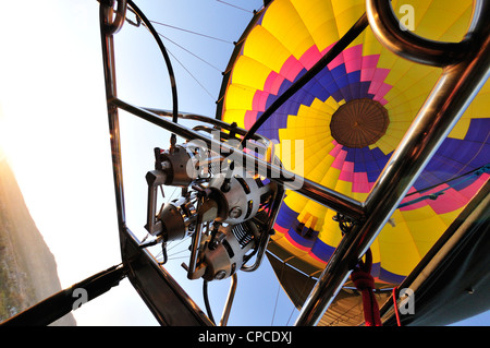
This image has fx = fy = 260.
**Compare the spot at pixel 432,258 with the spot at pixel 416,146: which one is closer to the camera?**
the spot at pixel 416,146

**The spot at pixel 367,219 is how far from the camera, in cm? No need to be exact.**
approximately 55 cm

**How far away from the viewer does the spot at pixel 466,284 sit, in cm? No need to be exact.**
approximately 77 cm

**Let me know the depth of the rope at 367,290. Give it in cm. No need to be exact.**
approximately 69 cm

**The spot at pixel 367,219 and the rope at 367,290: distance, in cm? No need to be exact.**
approximately 26 cm

